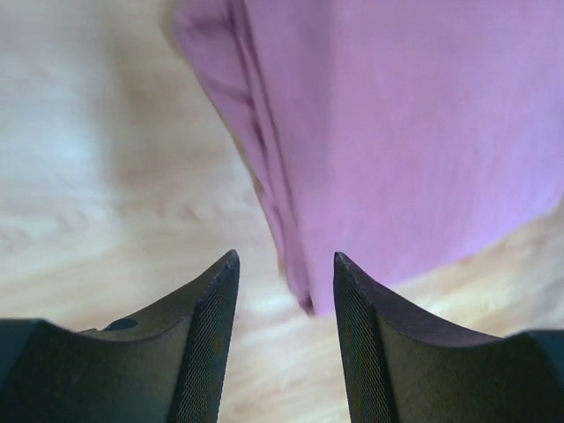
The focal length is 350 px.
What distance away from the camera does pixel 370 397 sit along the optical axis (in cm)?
8.2

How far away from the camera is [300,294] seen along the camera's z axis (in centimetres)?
26.5

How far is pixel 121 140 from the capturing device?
0.167 m

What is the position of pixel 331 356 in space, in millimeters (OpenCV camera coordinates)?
(41, 134, 322)

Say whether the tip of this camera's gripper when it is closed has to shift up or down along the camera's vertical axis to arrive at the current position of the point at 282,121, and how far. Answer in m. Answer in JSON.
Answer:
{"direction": "up", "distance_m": 0.070}

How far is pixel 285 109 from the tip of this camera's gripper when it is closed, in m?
0.082

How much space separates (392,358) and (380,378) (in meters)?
0.011

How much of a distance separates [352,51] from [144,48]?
0.103 metres

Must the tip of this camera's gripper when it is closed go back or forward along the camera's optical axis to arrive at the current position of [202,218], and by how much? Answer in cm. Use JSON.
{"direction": "forward", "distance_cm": 5.5}

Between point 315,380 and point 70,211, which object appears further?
point 315,380

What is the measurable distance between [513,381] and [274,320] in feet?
0.800

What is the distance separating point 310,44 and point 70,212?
0.490 feet

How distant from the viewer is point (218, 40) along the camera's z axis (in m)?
0.162

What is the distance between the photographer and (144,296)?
0.214m

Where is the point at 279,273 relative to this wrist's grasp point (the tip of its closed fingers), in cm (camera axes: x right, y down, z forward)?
(-0.5, 2.2, 9.9)

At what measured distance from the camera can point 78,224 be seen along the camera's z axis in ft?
0.585

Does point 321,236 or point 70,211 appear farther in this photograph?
point 321,236

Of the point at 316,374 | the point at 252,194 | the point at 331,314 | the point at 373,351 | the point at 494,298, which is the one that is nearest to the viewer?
the point at 373,351

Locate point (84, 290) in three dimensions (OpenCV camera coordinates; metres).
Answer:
(-0.118, 0.044, 0.197)

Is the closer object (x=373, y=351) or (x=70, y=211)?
(x=373, y=351)

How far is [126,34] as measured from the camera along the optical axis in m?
0.148

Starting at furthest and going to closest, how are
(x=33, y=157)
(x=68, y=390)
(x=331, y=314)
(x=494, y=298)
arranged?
(x=494, y=298) → (x=331, y=314) → (x=33, y=157) → (x=68, y=390)

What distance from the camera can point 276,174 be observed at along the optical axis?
20.0 centimetres

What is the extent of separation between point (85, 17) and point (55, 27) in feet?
0.041

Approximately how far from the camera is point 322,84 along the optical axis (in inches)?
7.17

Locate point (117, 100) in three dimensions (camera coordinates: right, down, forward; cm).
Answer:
(-7.9, -5.3, 15.9)

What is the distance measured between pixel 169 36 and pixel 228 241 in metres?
0.118
